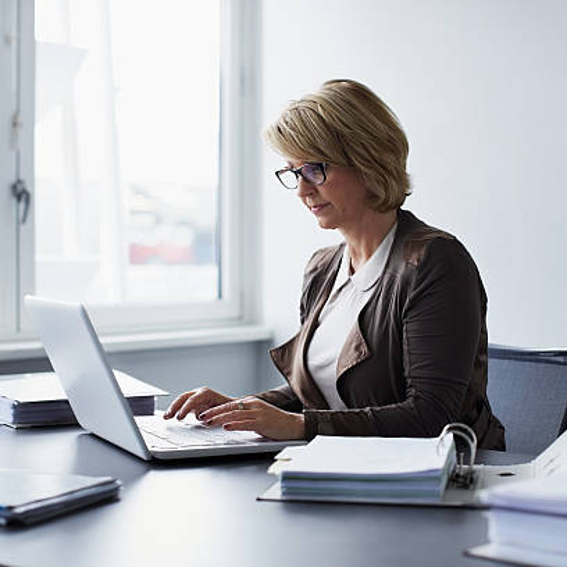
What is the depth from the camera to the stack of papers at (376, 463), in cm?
116.6
